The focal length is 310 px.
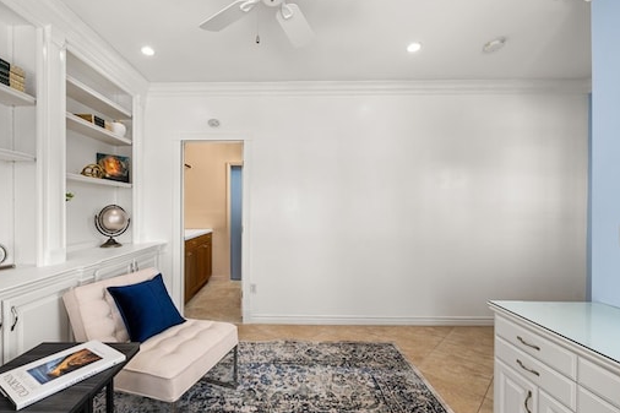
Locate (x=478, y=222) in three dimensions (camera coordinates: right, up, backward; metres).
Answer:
(1.77, -0.18, -3.57)

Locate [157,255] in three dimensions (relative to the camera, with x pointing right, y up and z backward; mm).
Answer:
(-1642, -525, -3187)

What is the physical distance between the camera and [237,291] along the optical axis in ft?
15.2

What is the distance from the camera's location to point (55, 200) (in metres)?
1.95

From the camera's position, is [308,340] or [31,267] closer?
[31,267]

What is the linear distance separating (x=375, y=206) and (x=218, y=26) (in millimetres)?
2330

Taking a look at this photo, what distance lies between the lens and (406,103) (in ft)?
11.5

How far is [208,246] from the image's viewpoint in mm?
4985

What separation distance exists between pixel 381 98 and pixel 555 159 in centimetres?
195

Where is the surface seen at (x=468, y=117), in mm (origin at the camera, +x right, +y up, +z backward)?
(1652, 943, -3557)

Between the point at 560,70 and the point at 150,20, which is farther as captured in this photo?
the point at 560,70

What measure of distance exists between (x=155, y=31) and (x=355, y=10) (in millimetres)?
1502

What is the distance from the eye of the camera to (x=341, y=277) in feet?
11.3

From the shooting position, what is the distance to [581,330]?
56.5 inches

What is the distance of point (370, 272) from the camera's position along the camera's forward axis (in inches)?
137

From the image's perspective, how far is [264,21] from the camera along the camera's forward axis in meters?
2.26

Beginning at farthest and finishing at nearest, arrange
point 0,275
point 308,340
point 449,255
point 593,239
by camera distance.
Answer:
point 449,255 → point 308,340 → point 593,239 → point 0,275

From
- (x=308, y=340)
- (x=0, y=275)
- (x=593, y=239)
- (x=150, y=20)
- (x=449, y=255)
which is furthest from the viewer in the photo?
(x=449, y=255)

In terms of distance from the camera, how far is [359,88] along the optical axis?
345cm

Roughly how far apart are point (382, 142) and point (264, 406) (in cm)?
271

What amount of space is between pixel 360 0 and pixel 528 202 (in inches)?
111

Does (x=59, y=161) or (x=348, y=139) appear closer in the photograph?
(x=59, y=161)

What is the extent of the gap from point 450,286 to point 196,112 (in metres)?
3.34
